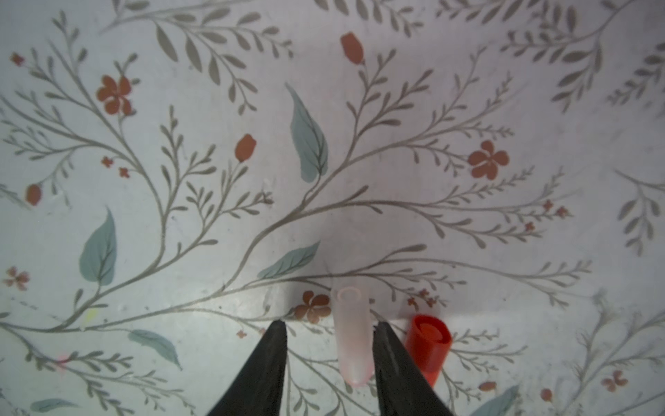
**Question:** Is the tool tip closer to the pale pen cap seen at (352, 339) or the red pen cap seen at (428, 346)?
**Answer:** the pale pen cap

